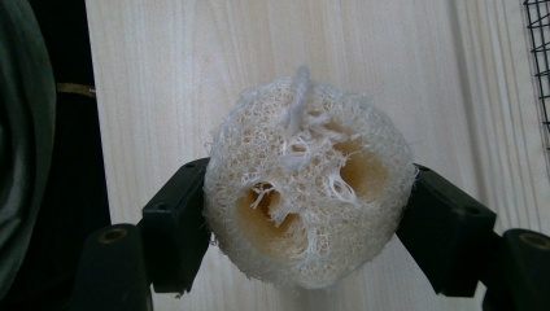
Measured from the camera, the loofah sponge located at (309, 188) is 0.066 m away.
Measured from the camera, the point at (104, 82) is 0.167 m away.
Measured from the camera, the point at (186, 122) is 0.163 m away.
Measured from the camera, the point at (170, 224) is 0.065 m away.
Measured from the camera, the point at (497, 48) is 0.153 m away.
